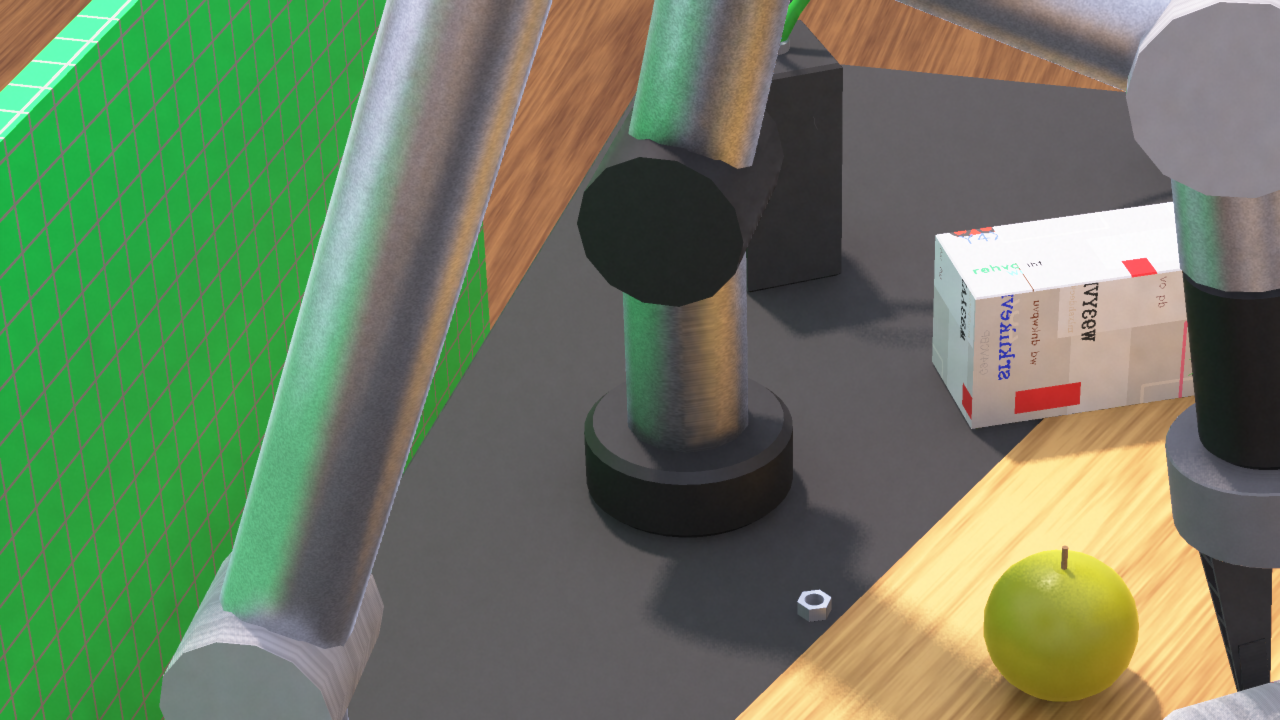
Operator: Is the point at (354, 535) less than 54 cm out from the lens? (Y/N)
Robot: N
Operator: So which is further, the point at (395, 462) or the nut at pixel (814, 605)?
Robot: the nut at pixel (814, 605)
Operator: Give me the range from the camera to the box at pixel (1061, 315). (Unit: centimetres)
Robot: 136.0 cm
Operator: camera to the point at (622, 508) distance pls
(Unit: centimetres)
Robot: 131.9 cm
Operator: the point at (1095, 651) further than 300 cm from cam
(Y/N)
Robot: N
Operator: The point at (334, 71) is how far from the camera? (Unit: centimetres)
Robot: 156.8 cm
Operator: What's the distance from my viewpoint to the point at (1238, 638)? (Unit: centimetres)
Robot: 104.6 cm
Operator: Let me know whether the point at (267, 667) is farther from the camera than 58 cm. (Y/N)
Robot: Y
